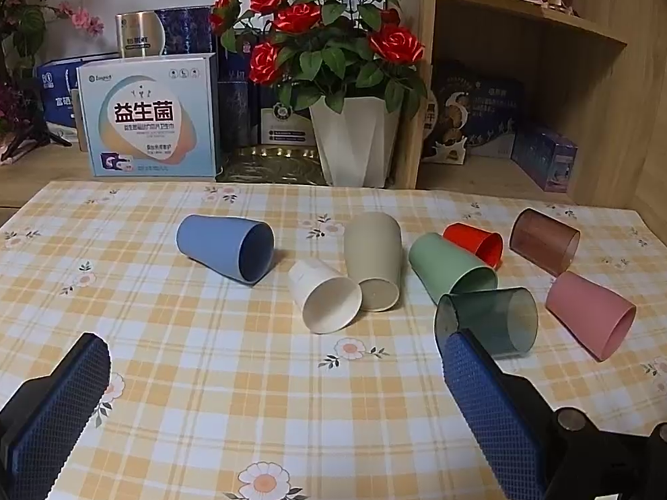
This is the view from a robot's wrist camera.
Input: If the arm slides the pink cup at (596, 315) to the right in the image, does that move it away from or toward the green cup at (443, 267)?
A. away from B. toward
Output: A
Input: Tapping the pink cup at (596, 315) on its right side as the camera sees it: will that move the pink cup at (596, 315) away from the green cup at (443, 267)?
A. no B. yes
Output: A
